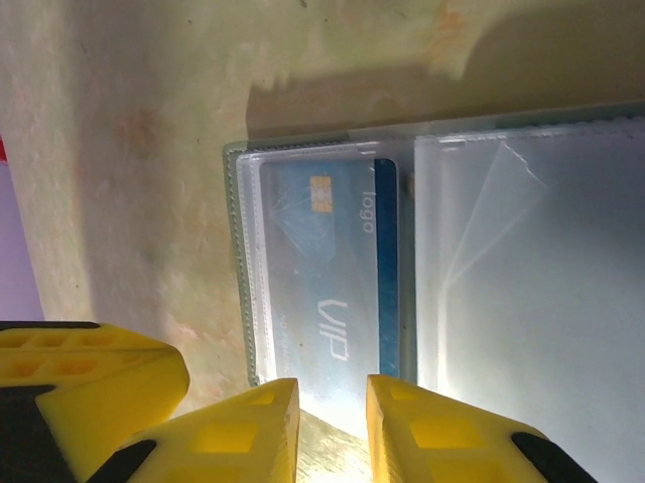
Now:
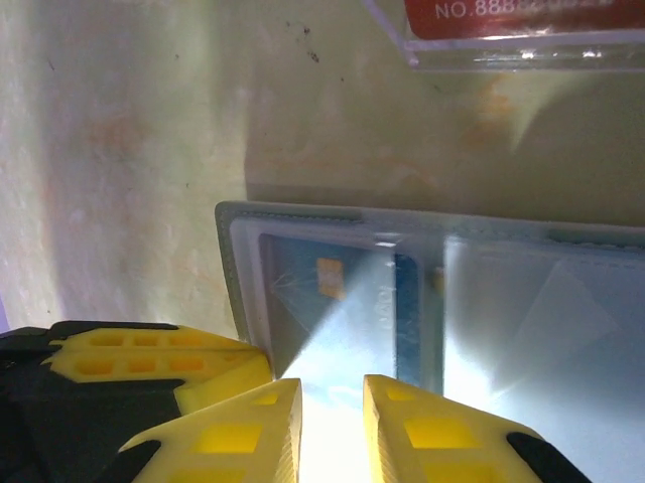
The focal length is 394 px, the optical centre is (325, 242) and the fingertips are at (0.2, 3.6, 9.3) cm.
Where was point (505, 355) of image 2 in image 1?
[463, 237]
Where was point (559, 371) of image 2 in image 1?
[508, 244]
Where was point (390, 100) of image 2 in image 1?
[365, 31]
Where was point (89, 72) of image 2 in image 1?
[115, 50]
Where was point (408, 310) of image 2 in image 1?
[386, 211]
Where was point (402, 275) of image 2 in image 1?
[381, 180]
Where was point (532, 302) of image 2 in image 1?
[483, 181]
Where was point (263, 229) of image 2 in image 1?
[264, 159]
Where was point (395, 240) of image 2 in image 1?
[375, 148]
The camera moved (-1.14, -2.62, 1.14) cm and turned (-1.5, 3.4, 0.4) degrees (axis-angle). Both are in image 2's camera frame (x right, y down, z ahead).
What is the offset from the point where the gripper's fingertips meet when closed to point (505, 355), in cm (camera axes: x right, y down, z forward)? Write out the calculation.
Same point in image 1: (463, 237)
Lens distortion: small
Without the rotation = (463, 237) rotated by (1.5, -3.4, -0.4) degrees = (437, 226)
Shift in y = 226 - 355 = -129 px
Pixels from centre = 226 - 242 = -16 px
Depth = (focal length · move down - pixels from centre · move ahead) / shift = (394 · (-2.62) - (-16) · 1.14) / (-129) = (-1032.28 - (-18.24)) / (-129) = -1014.04 / (-129) = 7.9 cm
Right of the camera = (x - centre x) · depth / focal length = (505 - 325) · 7.9 / 394 = 3.6 cm
Down from the camera = (y - centre y) · depth / focal length = (355 - 242) · 7.9 / 394 = 2.3 cm
Offset = (right, down, depth) - fingertips = (3.6, 2.3, 7.9) - (0.2, 3.6, 9.3) = (3.4, -1.3, -1.4) cm
Between the fingers? maybe
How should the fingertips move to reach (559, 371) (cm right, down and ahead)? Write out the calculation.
Same point in image 1: (508, 244)
Lens distortion: small
Without the rotation = (508, 244) rotated by (1.5, -3.4, -0.4) degrees = (480, 233)
Shift in y = 233 - 371 = -138 px
Pixels from centre = 233 - 242 = -9 px
Depth = (focal length · move down - pixels from centre · move ahead) / shift = (394 · (-2.62) - (-9) · 1.14) / (-138) = (-1032.28 - (-10.26)) / (-138) = -1022.02 / (-138) = 7.4 cm
Right of the camera = (x - centre x) · depth / focal length = (559 - 325) · 7.4 / 394 = 4.4 cm
Down from the camera = (y - centre y) · depth / focal length = (371 - 242) · 7.4 / 394 = 2.4 cm
Offset = (right, down, depth) - fingertips = (4.4, 2.4, 7.4) - (0.2, 3.6, 9.3) = (4.2, -1.2, -1.9) cm
Between the fingers? maybe
